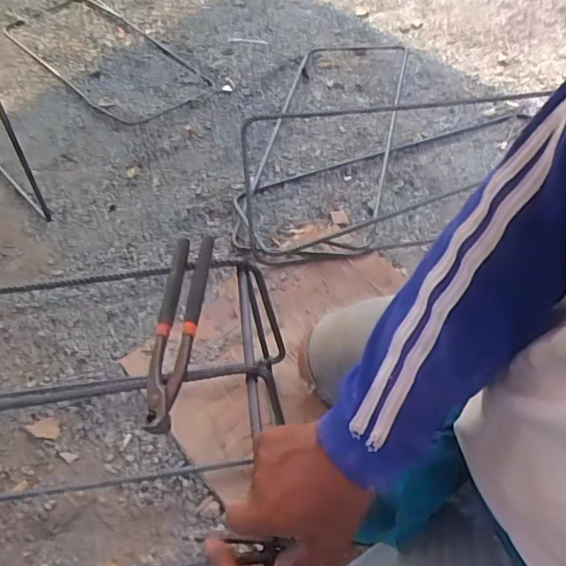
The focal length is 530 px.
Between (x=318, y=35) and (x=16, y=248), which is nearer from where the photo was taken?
(x=16, y=248)

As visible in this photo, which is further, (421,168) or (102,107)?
(102,107)

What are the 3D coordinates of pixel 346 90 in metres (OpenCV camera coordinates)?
(0.160, -0.482, 1.332)

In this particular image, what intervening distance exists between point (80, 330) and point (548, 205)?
31.97 inches

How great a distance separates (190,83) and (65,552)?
105.4 cm

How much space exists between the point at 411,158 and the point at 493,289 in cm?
90.0

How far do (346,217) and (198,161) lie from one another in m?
0.36

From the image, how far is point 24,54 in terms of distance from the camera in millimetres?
1371

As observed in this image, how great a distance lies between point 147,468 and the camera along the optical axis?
77.0 centimetres

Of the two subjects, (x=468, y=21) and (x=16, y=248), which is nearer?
(x=16, y=248)

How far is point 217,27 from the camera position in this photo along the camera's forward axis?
1468mm

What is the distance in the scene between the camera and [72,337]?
35.57 inches

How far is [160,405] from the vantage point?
48.8 cm

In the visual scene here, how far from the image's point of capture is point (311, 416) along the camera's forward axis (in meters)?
0.78

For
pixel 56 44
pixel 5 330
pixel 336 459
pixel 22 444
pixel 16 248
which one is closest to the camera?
pixel 336 459

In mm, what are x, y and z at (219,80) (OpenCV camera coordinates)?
(-155, -496, 1318)

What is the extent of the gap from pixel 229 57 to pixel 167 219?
1.843 feet

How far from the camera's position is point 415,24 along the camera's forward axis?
1514 mm

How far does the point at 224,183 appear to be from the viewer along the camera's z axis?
43.74 inches

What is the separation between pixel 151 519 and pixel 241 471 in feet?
0.46

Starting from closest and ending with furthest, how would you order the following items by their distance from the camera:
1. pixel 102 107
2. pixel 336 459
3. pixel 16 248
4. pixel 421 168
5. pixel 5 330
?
pixel 336 459
pixel 5 330
pixel 16 248
pixel 421 168
pixel 102 107

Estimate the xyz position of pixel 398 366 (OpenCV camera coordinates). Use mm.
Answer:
(77, 55, 347)

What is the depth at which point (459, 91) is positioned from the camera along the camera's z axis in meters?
1.31
